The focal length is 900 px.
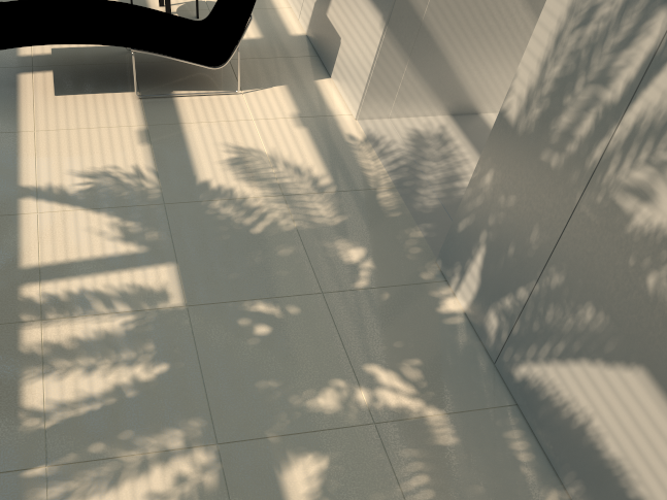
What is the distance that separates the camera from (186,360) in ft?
16.0

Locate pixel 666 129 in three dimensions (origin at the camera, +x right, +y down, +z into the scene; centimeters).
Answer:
(143, -51, 401)

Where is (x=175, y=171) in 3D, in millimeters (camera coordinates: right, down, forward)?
(-1119, -540, 6543)

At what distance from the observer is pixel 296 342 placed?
508 centimetres

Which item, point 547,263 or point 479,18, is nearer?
point 547,263

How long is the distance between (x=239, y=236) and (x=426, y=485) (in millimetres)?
2318

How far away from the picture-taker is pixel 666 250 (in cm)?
389

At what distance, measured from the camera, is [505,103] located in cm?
528

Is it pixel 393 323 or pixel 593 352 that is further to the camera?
pixel 393 323

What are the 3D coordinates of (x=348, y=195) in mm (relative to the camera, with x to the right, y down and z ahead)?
(109, -369, 6446)

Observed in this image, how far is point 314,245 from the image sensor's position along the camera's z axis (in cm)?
590

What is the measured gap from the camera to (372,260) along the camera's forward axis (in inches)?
229

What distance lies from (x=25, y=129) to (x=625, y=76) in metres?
4.45

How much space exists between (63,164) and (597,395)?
13.5 feet

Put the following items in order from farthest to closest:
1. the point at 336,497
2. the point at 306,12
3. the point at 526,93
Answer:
the point at 306,12 → the point at 526,93 → the point at 336,497

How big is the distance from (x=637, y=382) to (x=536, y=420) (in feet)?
2.55

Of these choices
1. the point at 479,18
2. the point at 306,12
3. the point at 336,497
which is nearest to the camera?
the point at 336,497

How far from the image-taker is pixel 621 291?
13.5ft

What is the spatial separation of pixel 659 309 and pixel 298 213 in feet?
9.46

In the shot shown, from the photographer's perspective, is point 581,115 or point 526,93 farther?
point 526,93

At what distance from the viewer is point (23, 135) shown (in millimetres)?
6812

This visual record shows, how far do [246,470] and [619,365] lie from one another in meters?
1.81

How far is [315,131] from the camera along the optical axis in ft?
23.6
